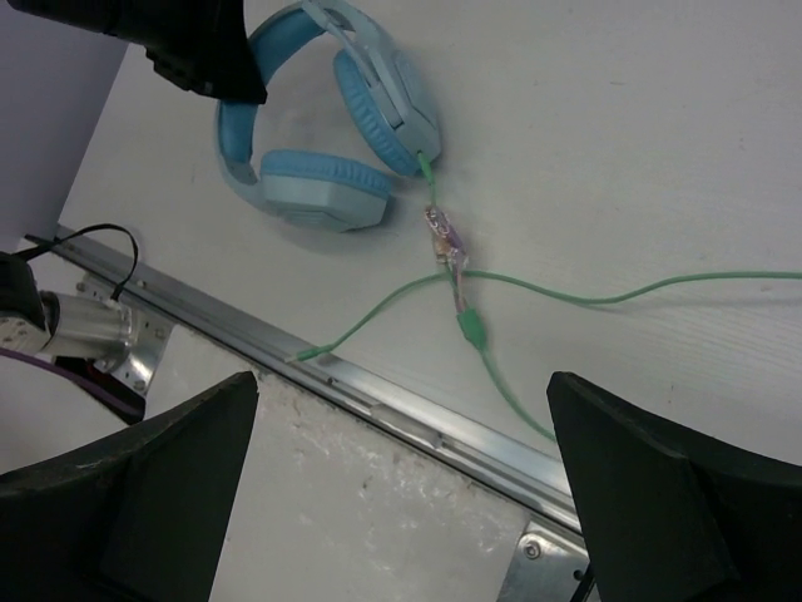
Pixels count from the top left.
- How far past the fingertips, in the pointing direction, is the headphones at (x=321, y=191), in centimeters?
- 22.6 cm
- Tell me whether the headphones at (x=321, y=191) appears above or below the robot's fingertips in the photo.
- above
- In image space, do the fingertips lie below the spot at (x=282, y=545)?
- no
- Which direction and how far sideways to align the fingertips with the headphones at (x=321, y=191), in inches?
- left: 2.4 in
